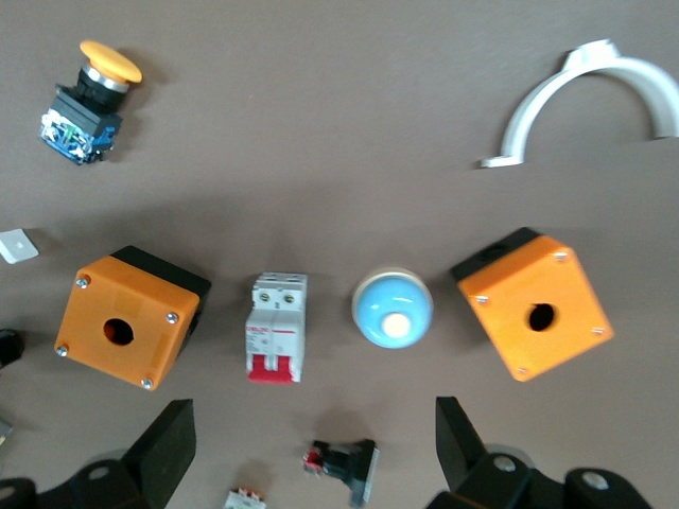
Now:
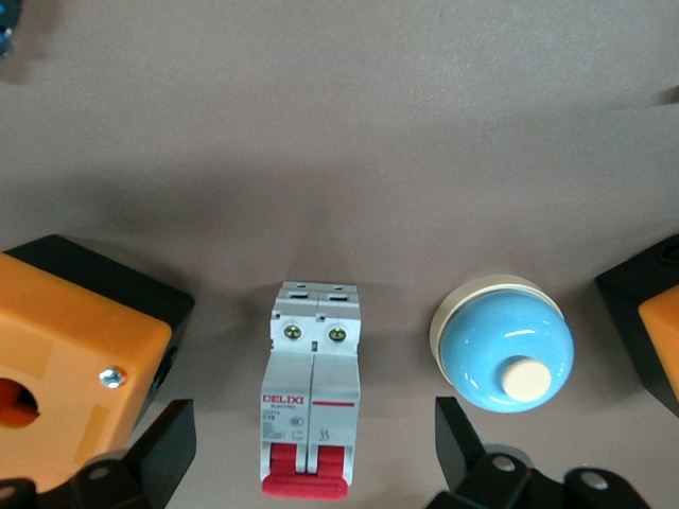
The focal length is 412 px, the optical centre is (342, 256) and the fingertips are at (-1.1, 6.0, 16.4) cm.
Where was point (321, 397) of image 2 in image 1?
[277, 327]
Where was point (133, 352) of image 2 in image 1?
[181, 305]
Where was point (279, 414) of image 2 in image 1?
[256, 337]
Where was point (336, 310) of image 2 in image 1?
[289, 285]
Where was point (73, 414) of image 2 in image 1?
[151, 338]
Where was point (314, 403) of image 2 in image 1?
[274, 331]
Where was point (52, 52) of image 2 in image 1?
[136, 146]
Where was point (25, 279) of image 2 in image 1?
[124, 268]
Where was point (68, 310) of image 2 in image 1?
[148, 284]
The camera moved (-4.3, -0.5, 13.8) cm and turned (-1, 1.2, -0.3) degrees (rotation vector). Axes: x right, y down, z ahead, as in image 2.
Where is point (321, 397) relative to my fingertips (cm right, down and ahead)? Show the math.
Match in image 1: (277, 327)
Lens distortion: small
Corrected for the turn = (277, 327) rotated by (1, -1.2, 0.3) degrees = (268, 319)
Parallax in y = 319 - 397 = -78 px
Pixels from centre = 319 - 256 = 63 px
Depth = (focal length * move down - pixels from centre * move ahead) / parallax = (412 * (-0.5) - 63 * 13.8) / (-78) = (-206 - 869.4) / (-78) = -1075.4 / (-78) = 13.8 cm
Right of the camera = (x - centre x) * depth / focal length = (321 - 342) * 13.8 / 412 = -0.7 cm
Down from the camera = (y - centre y) * depth / focal length = (397 - 256) * 13.8 / 412 = 4.7 cm
Offset = (right, down, depth) - fingertips = (-0.7, 4.7, 13.8) - (-1.1, 6.0, 16.4) = (0.4, -1.3, -2.6) cm
Between the fingers? maybe
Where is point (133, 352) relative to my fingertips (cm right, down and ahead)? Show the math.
Match in image 1: (181, 305)
Lens distortion: small
Corrected for the turn = (181, 305) rotated by (1, -1.2, 0.3) degrees = (171, 297)
Parallax in y = 297 - 352 = -55 px
Pixels from centre = 297 - 256 = 41 px
Depth = (focal length * move down - pixels from centre * move ahead) / parallax = (412 * (-0.5) - 41 * 13.8) / (-55) = (-206 - 565.8) / (-55) = -771.8 / (-55) = 14.0 cm
Right of the camera = (x - centre x) * depth / focal length = (133 - 342) * 14.0 / 412 = -7.1 cm
Down from the camera = (y - centre y) * depth / focal length = (352 - 256) * 14.0 / 412 = 3.3 cm
Offset = (right, down, depth) - fingertips = (-7.1, 3.3, 14.0) - (-1.1, 6.0, 16.4) = (-6.0, -2.7, -2.4) cm
Between the fingers? no
